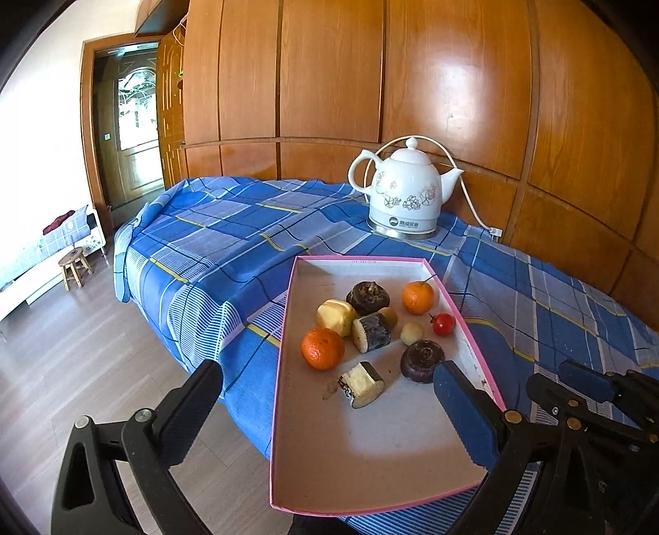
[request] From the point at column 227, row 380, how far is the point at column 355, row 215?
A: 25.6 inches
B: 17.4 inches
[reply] B
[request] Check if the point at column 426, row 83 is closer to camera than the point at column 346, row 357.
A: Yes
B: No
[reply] B
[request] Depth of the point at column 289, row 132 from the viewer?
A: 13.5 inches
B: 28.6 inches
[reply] B
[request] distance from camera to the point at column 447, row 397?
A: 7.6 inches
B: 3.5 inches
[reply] B
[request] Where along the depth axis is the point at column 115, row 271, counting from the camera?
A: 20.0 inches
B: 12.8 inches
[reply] A
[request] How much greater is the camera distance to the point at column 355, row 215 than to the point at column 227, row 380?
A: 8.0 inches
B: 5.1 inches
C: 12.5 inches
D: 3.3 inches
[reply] C
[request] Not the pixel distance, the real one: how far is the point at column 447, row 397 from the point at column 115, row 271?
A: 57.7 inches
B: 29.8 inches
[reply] B
